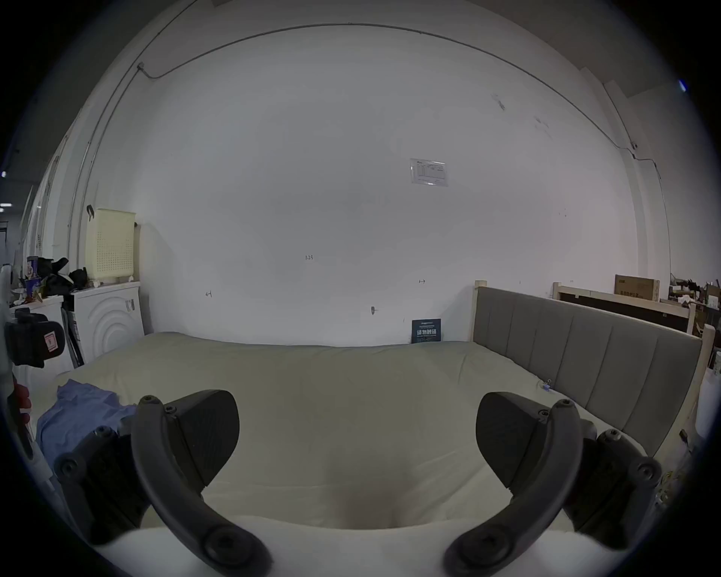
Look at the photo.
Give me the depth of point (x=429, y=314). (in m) That's 1.149 metres.
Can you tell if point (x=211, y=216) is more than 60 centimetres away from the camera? Yep
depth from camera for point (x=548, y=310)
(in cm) 55.7 centimetres, roughly.
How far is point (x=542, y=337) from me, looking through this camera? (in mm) Roughly 570 millimetres from the viewpoint.
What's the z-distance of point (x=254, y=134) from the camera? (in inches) Somewhere near 38.7 inches.
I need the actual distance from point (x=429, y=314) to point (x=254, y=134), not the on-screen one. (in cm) approx 152.1 centimetres
